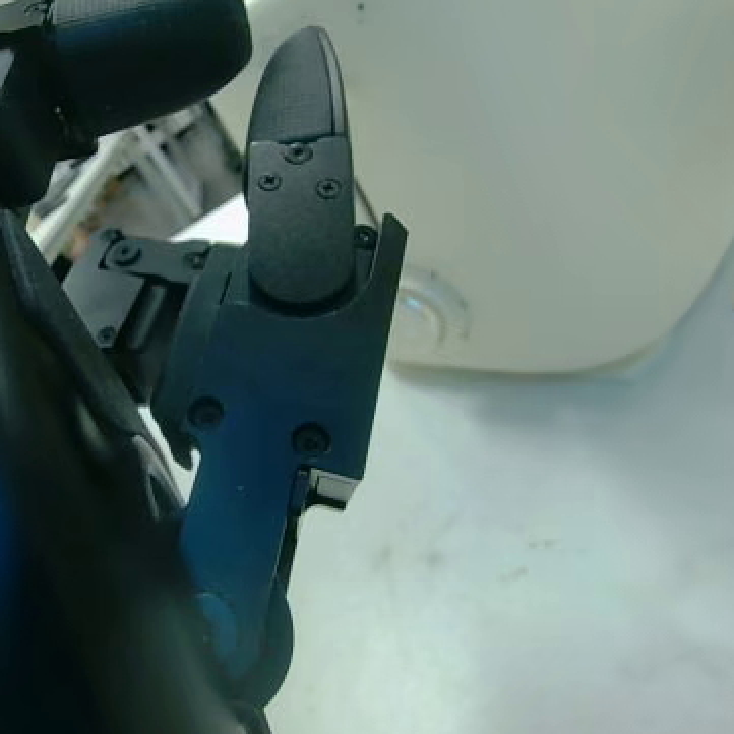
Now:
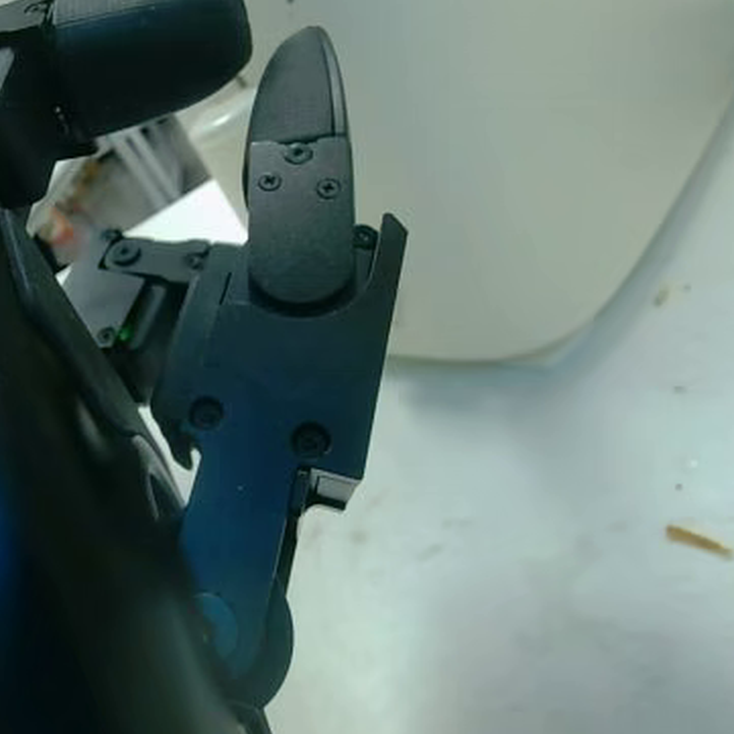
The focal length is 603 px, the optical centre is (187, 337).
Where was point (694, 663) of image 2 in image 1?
out of view
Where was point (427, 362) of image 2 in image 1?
[498, 376]
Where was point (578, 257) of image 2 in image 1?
[659, 264]
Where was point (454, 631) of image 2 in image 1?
[547, 658]
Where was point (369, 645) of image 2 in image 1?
[454, 673]
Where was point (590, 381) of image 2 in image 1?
[674, 393]
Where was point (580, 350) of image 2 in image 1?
[660, 361]
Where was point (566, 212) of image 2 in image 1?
[647, 218]
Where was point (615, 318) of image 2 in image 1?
[694, 327]
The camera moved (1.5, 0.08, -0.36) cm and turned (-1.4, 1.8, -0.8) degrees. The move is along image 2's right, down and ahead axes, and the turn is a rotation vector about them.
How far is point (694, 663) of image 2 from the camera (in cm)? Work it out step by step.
Match in image 1: out of view, so can't triangulate
Estimated depth ≈ 13.2 cm
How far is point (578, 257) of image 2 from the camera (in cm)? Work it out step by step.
Match in image 1: (659, 264)
Lens distortion: small
With the camera's turn undone = (659, 264) rotated by (1.4, -1.8, 0.8) degrees = (632, 257)
Shift in x = 632 − 578 = 54 px
Pixels from centre = 632 − 187 = 445 px
Depth = (focal length × move right − pixels from centre × move ahead) / shift = (603 × 1.5 − 445 × (-0.36)) / 54 = (904.5 − (-160.2)) / 54 = 1064.7 / 54 = 19.7 cm
